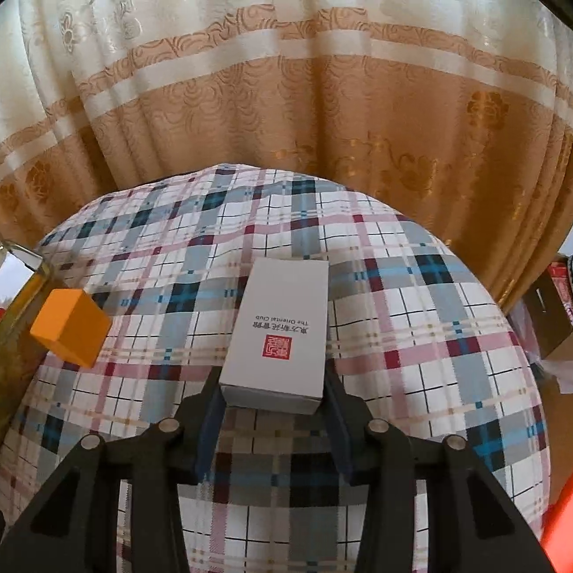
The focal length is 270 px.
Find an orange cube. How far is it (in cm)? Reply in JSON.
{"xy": [70, 329], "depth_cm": 13.0}
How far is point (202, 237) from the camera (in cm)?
20.3
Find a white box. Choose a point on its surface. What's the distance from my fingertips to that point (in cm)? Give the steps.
Where the fingertips would meet: at (273, 378), depth ≈ 12.9 cm
White box: at (279, 335), depth ≈ 11.3 cm
Ahead = object depth − fingertip depth = 11.3 − 12.9 = -1.6 cm
Right of the fingertips ≈ 0.2 cm
Down from the fingertips ≈ -2.3 cm
Distance = √(ahead² + right² + down²) = √((-1.6)² + 0.2² + (-2.3)²) = 2.8 cm
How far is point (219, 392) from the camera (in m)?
0.102
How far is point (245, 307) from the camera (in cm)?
12.3
